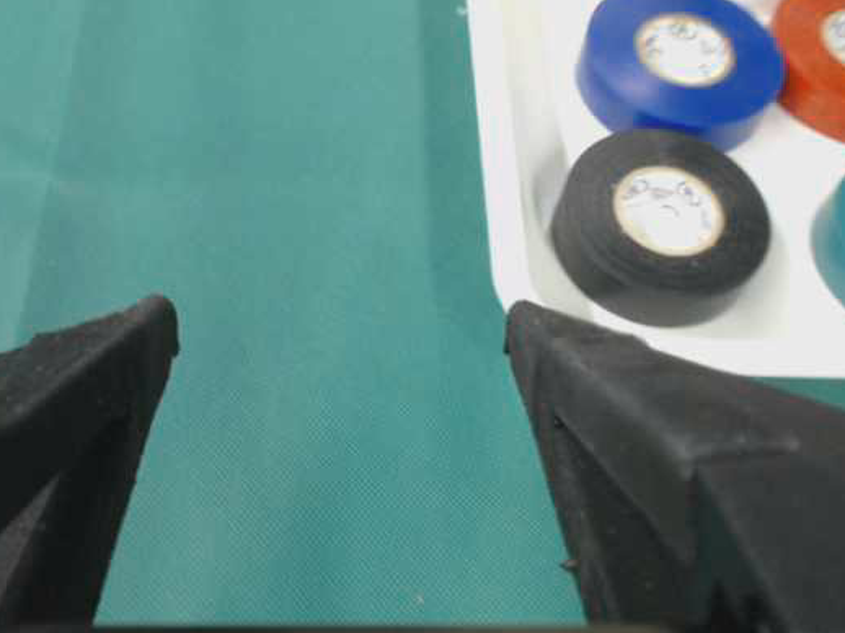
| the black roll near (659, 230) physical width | 6.6 centimetres |
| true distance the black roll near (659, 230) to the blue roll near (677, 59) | 7.9 centimetres |
